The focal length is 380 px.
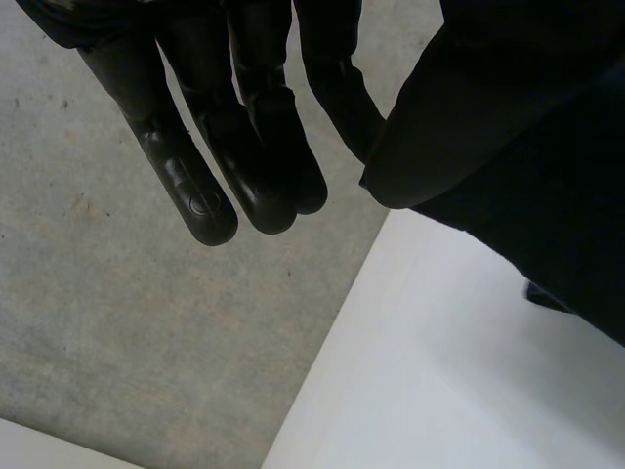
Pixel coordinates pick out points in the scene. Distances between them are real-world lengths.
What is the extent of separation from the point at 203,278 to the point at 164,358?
0.13 m

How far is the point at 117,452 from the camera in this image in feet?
1.88

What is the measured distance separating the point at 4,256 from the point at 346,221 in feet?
1.60

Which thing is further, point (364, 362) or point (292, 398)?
point (292, 398)

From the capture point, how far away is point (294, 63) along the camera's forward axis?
57.2 cm

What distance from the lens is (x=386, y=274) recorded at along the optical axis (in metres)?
0.51

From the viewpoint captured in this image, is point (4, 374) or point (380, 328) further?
point (4, 374)

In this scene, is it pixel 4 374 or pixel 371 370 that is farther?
pixel 4 374

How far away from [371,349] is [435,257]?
0.13 metres

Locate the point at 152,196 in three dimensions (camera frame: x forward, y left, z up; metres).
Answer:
(0.553, 0.232, 0.059)

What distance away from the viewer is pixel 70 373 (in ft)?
1.81

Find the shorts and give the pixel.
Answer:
(527, 147)

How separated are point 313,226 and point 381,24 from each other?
0.33 m

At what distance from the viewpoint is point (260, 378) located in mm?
600

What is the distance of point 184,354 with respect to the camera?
577 millimetres

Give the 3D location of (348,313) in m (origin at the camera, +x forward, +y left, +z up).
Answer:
(0.574, -0.052, -0.113)

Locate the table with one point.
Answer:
(439, 392)

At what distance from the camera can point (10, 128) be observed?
1.695 ft

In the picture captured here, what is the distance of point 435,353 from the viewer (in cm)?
32.9
